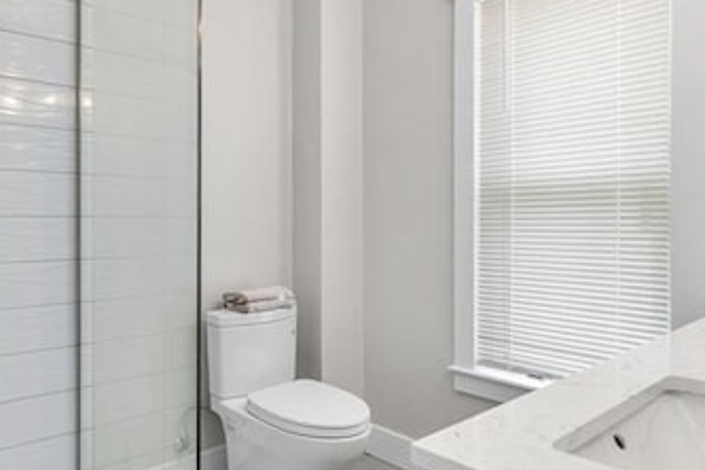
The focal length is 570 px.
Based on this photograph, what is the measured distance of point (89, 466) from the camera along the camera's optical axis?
6.16 ft

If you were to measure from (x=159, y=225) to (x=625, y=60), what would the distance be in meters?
1.56

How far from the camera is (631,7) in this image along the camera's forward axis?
1911mm

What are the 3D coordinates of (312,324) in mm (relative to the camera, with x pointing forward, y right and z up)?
(2497, -187, -401)

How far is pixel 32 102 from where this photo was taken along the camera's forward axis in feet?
5.86

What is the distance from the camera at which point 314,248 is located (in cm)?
250

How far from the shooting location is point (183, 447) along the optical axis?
1423 mm

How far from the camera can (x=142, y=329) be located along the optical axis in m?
1.61

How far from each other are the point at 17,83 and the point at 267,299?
1149 mm

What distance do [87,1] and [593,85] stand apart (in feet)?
5.70

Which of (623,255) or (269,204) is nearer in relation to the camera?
(623,255)

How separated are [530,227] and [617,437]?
4.51ft

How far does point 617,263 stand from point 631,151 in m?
0.37

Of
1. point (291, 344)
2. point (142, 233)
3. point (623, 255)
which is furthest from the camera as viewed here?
point (291, 344)

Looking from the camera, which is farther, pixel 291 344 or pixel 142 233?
pixel 291 344

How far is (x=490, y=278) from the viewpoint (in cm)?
227

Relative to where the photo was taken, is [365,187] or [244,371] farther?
[365,187]

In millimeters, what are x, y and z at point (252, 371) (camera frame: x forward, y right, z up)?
(2180, -395, -535)

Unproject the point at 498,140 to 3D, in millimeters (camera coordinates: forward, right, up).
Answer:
(2243, 554, 360)

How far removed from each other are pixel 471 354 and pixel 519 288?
0.33 meters

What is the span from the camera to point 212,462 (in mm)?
2321

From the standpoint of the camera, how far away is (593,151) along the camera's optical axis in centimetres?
200

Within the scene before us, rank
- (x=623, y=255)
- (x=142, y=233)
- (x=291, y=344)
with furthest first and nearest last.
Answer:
(x=291, y=344) > (x=623, y=255) > (x=142, y=233)
